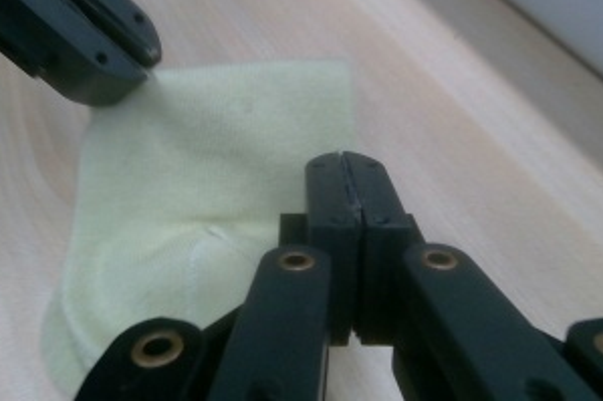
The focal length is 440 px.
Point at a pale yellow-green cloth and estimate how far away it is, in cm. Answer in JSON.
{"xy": [198, 152], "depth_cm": 11.5}
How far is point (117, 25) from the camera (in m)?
0.110
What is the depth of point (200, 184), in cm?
11.4
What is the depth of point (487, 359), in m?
0.047
